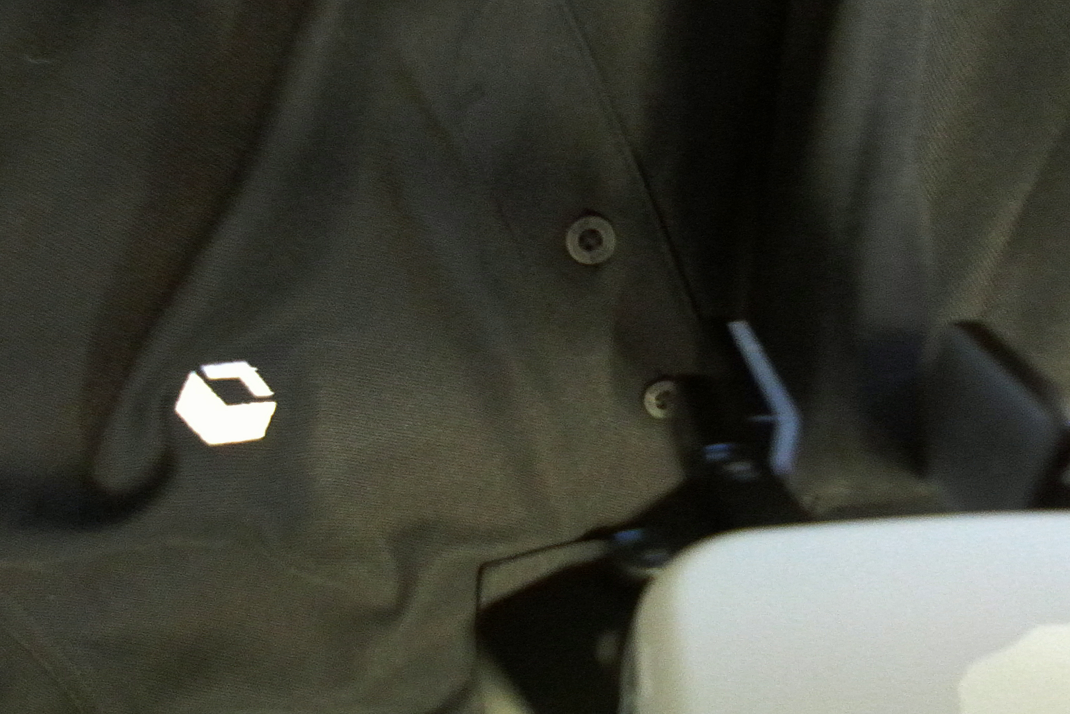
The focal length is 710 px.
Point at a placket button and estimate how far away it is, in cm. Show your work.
Location: (592, 240)
Edges: (565, 240), (615, 240)
Apparent span = 615 − 565 = 50 px
Real span ≈ 1.2 cm
Depth = focal length × real span / apparent span = 710 × 1.2 / 50 = 17.0 cm
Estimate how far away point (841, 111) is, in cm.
13.5
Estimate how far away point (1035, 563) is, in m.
0.07
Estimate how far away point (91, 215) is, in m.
0.15
